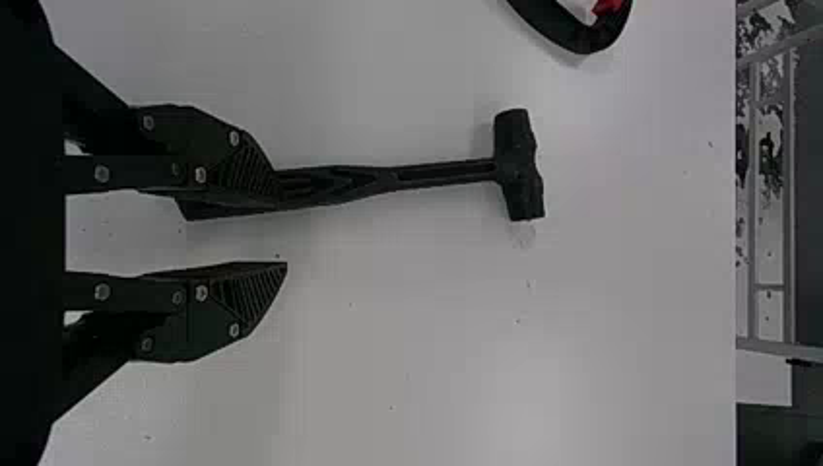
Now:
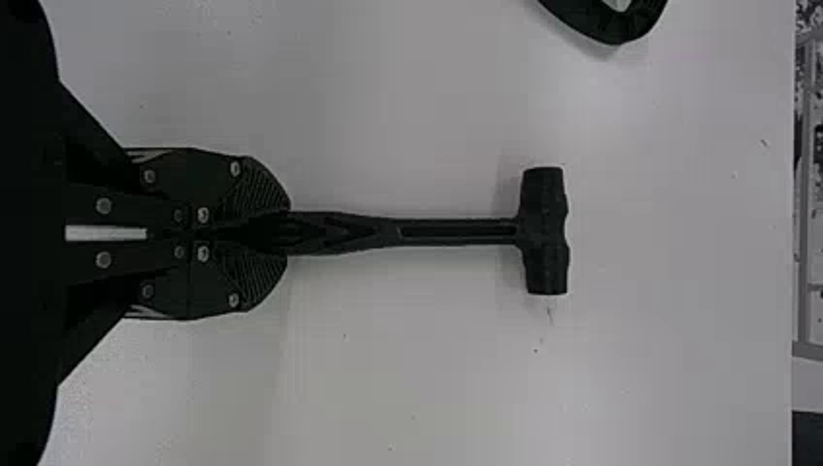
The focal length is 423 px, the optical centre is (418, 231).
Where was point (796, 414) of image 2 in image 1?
[740, 406]
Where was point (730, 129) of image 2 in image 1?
[682, 131]
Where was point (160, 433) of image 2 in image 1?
[183, 389]
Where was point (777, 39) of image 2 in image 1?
[720, 56]
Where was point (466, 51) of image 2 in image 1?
[456, 55]
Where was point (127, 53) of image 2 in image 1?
[155, 44]
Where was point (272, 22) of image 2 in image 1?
[285, 22]
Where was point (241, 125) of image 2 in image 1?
[258, 112]
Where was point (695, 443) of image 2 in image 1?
[654, 407]
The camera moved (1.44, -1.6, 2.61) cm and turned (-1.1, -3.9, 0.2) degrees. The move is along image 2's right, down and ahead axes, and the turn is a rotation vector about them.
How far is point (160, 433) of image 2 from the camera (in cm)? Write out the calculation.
In image 1: (183, 389)
Lens distortion: small
With the camera's turn undone = (183, 389) rotated by (1.1, 3.9, -0.2) degrees = (221, 375)
Disparity in x = 221 - 160 = 61 px
Pixels from centre = 221 - 418 = -197 px
Depth = (focal length * move right - pixels from centre * move ahead) / disparity = (423 * 1.44 - (-197) * 2.61) / 61 = (609.12 - (-514.17)) / 61 = 1123.29 / 61 = 18.4 cm
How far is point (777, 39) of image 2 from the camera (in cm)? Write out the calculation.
In image 1: (720, 56)
Lens distortion: small
With the camera's turn undone = (720, 56) rotated by (1.1, 3.9, -0.2) degrees = (768, 35)
Disparity in x = 768 - 777 = -9 px, too small to triangulate
Depth: about 33.3 cm
